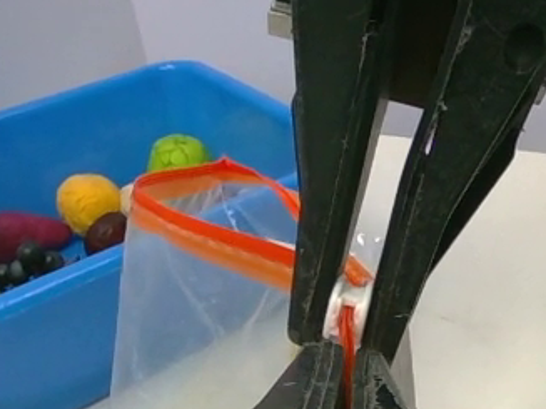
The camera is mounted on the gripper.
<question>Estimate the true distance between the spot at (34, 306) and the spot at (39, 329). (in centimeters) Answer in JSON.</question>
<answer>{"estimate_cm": 2.6}</answer>
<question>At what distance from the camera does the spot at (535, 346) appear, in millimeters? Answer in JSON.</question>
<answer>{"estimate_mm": 515}</answer>
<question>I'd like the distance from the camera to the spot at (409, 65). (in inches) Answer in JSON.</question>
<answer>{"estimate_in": 6.4}</answer>
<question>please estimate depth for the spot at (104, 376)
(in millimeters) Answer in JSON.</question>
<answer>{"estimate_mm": 516}</answer>
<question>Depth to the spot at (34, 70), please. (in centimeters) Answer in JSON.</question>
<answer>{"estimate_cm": 86.4}</answer>
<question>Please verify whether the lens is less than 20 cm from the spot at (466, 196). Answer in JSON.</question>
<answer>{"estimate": true}</answer>
